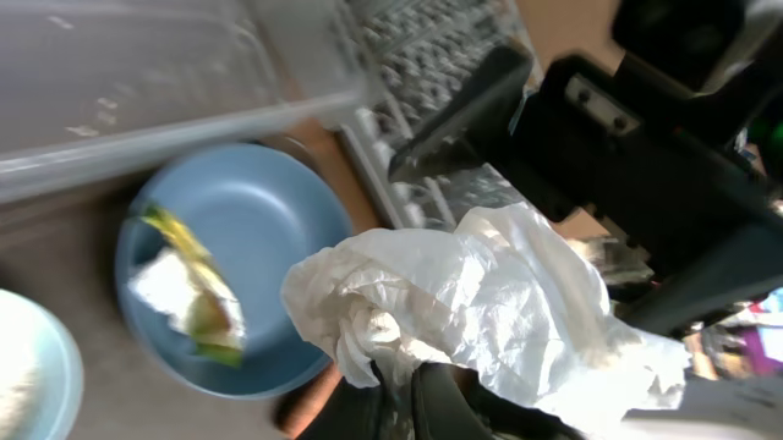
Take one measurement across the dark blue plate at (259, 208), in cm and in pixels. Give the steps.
Real span ≈ 19.1 cm
Edges: (208, 391), (250, 146)
Span in the image = sqrt((250 - 208)^2 + (391 - 146)^2) = 249 px
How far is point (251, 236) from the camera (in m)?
0.36
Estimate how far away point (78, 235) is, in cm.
27.2
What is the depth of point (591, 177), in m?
0.18
